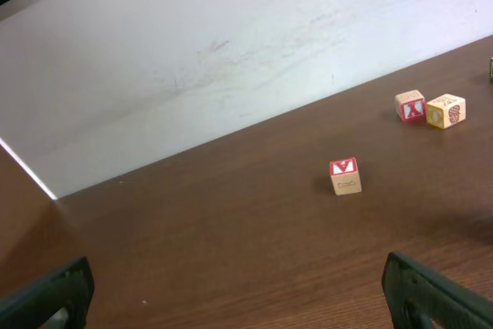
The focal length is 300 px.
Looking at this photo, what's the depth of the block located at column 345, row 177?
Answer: 337 millimeters
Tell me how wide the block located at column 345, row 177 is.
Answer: 30 millimeters
